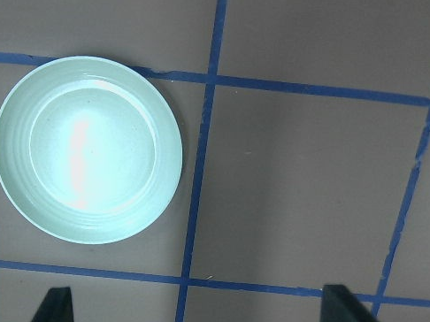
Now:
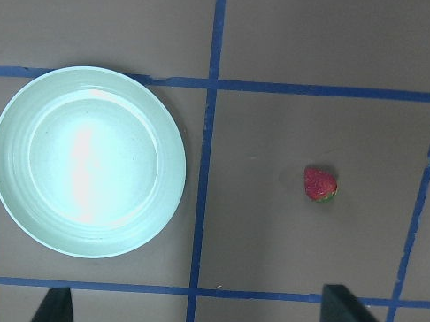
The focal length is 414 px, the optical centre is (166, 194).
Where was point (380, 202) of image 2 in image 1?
[368, 200]
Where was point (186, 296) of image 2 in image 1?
[177, 286]
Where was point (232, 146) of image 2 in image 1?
[228, 140]
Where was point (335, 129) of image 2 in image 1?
[328, 128]
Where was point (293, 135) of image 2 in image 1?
[287, 132]
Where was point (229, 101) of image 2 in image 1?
[226, 96]
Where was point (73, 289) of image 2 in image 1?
[68, 275]
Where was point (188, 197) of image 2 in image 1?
[183, 189]
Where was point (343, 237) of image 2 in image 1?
[332, 233]
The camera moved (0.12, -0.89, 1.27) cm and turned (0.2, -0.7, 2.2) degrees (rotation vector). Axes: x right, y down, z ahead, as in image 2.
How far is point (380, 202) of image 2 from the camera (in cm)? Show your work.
Match in image 1: (368, 200)
Lens distortion: small
With the camera's turn undone = (368, 200) rotated by (-0.2, 0.7, -2.2) degrees = (374, 194)
Disparity in y = 194 - 202 = -8 px, too small to triangulate
Depth ~ 45.0 cm
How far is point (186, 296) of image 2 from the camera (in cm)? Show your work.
Match in image 1: (177, 286)
Lens distortion: small
With the camera's turn undone = (177, 286) rotated by (-0.2, 0.7, -2.2) degrees = (186, 287)
Disparity in y = 287 - 296 = -9 px, too small to triangulate
Depth ~ 48.6 cm
